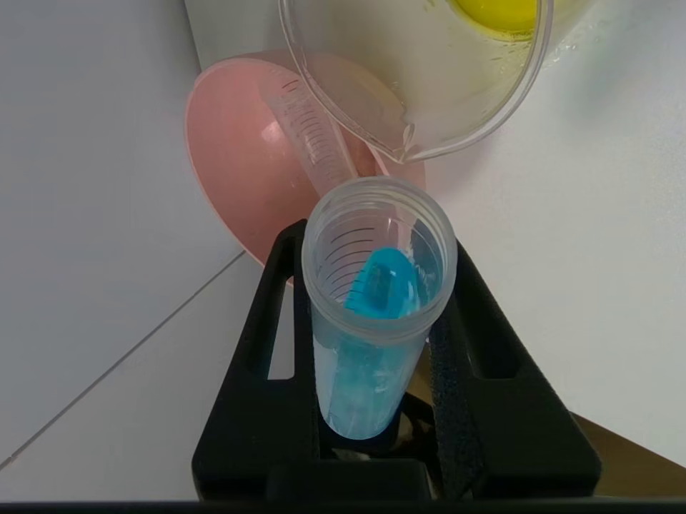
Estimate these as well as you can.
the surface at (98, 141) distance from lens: 289 mm
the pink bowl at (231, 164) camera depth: 298 mm
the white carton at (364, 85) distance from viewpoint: no white carton visible
